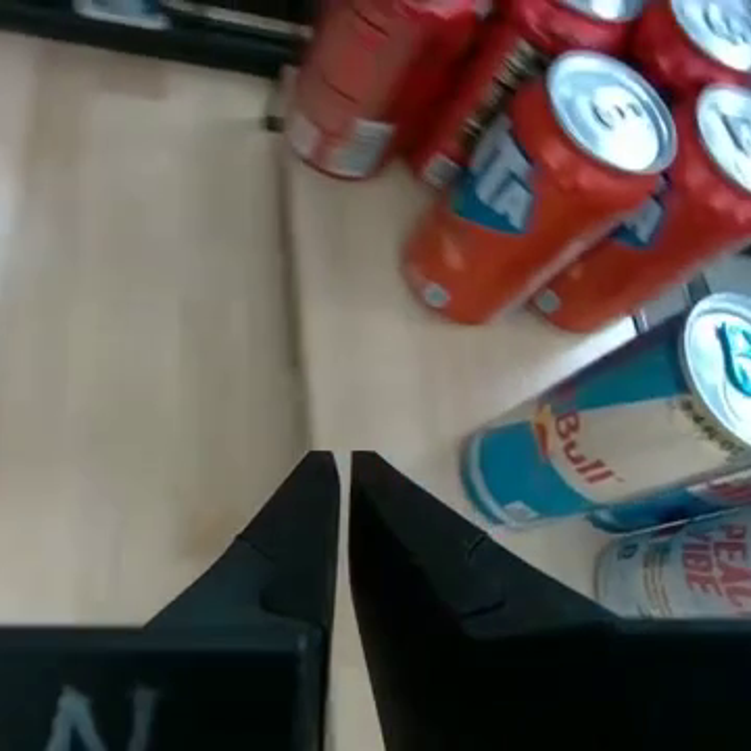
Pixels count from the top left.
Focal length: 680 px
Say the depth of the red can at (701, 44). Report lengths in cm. The red can at (701, 44) sits about 28.2 cm away.
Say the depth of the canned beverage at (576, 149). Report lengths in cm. The canned beverage at (576, 149) sits about 23.9 cm away.
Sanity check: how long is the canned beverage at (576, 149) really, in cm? Estimated 12.6 cm.
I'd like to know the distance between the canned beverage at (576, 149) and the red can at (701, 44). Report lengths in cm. Just about 10.2 cm.
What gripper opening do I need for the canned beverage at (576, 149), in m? 0.061 m wide.
